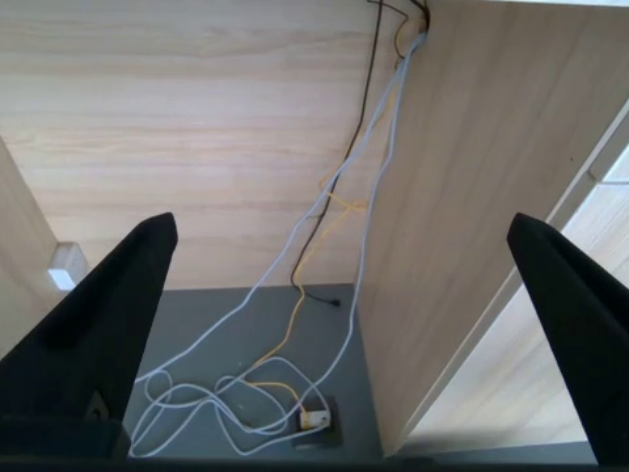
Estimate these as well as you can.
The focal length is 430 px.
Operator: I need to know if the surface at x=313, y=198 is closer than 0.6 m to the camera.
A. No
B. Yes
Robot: A
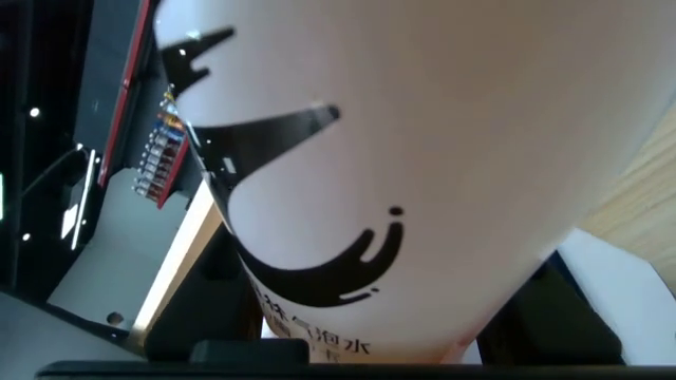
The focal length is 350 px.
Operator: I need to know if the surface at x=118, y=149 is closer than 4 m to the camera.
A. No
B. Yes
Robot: B
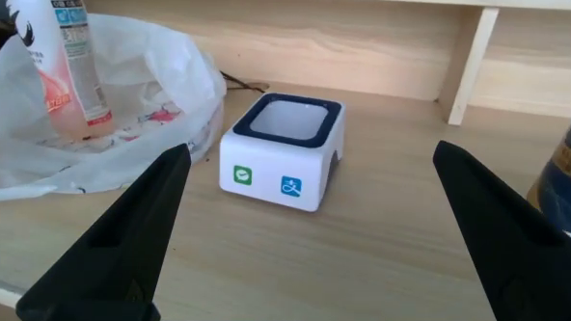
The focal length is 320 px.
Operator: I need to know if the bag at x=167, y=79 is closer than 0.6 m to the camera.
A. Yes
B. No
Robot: A
